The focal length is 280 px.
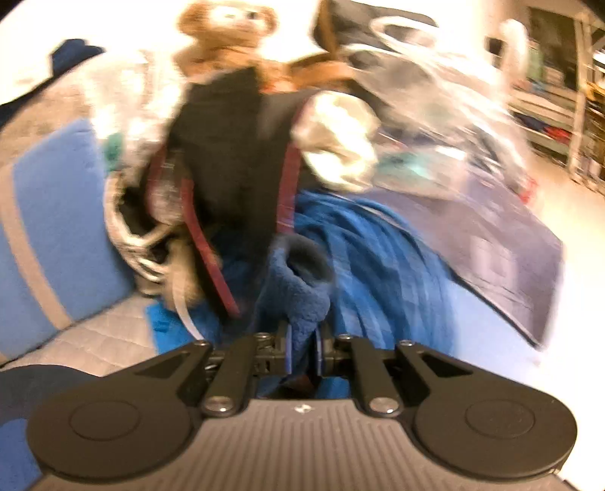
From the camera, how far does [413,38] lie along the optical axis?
1.193ft

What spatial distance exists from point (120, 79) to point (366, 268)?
0.581m

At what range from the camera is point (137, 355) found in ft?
1.126

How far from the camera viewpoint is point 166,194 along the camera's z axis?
0.357 metres

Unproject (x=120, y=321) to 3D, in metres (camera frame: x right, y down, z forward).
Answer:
(-0.302, 0.116, 0.391)

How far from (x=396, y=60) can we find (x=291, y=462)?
620 mm

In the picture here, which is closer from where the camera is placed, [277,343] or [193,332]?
[277,343]

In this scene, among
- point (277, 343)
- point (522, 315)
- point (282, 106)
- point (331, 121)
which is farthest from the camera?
point (282, 106)

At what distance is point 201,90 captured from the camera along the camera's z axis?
0.355 meters

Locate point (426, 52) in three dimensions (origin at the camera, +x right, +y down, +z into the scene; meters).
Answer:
(0.224, -0.359, 0.365)

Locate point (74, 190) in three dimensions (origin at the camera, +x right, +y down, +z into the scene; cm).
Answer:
(-36.6, -10.2, 33.5)

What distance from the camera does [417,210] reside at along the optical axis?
0.254 m

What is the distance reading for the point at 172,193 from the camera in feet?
1.184

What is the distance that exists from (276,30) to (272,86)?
28.6cm

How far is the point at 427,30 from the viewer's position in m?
0.360

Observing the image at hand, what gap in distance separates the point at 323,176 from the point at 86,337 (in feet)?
1.501

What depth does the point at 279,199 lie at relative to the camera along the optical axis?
26.4 centimetres

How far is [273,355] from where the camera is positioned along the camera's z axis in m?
0.089

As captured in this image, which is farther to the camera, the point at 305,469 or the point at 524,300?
the point at 524,300

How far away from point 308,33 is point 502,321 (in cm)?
85.9

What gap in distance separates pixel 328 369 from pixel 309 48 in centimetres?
87.2

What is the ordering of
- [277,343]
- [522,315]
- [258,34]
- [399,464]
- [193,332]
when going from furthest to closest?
[258,34] > [193,332] > [522,315] > [277,343] > [399,464]
